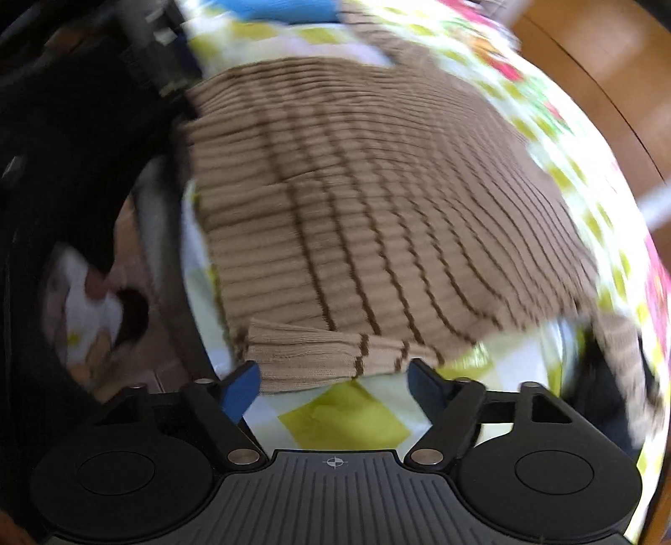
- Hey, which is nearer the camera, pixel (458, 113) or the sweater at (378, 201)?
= sweater at (378, 201)
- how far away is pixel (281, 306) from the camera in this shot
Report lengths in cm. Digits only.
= 19.7
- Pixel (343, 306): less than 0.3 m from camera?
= Yes.
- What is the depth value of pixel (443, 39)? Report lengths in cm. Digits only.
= 51.4
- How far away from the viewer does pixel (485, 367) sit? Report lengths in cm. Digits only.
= 22.0
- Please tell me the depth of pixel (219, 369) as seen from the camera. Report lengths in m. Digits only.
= 0.176
